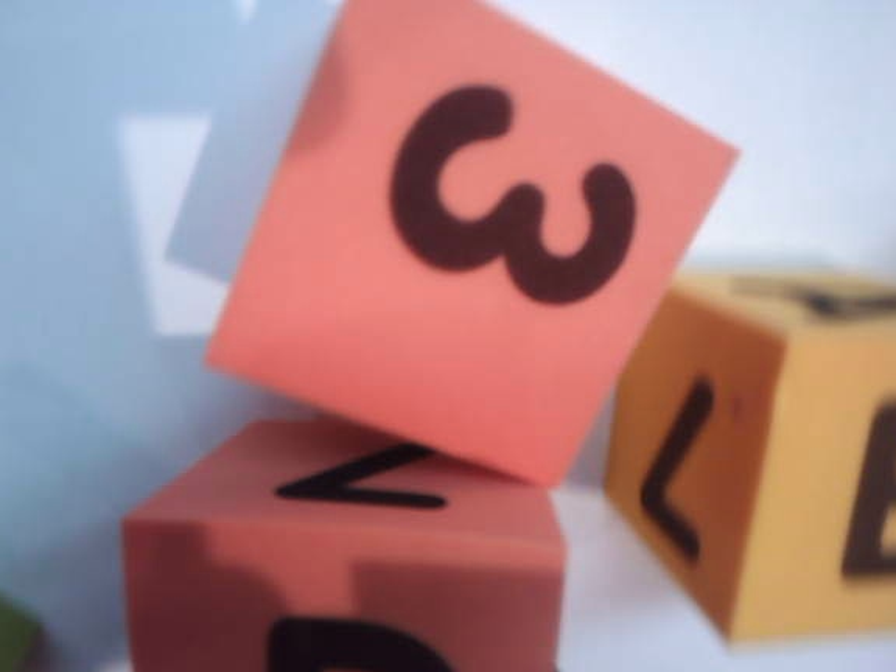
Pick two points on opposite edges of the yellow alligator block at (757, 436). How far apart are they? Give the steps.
Physical size ≈ 6.6 cm
Endpoints: (757, 274), (757, 638)
Size in the image = 638 - 274 = 364 px
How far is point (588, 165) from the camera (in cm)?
8.5
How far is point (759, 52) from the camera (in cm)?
13.5
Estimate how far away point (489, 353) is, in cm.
9.1
